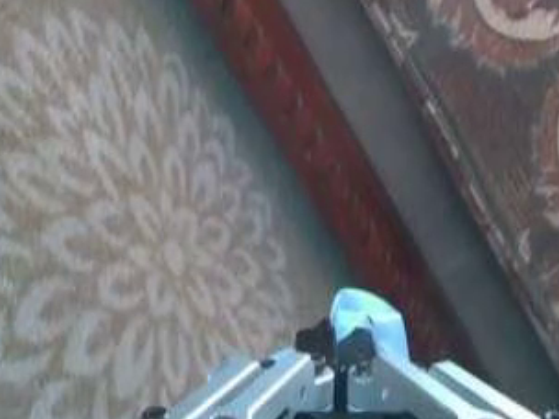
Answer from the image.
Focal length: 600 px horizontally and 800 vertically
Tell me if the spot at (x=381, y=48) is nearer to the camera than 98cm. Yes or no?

yes

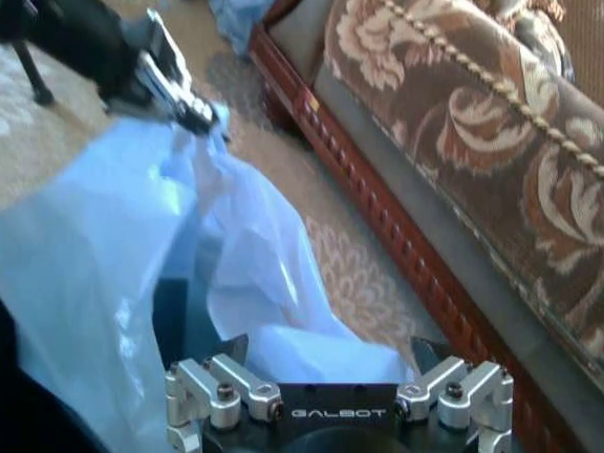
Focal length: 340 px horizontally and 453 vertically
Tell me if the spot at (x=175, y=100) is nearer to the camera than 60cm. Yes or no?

yes

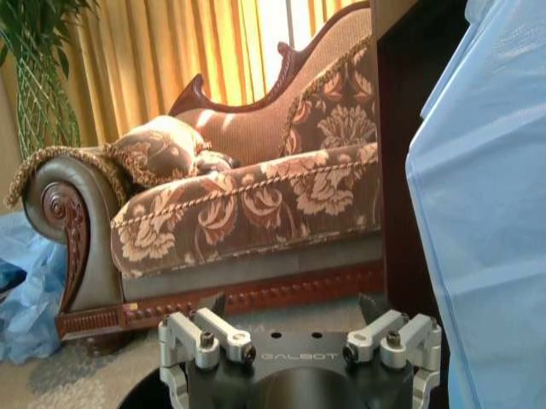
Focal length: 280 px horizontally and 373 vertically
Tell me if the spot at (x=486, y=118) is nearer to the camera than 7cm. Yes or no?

no

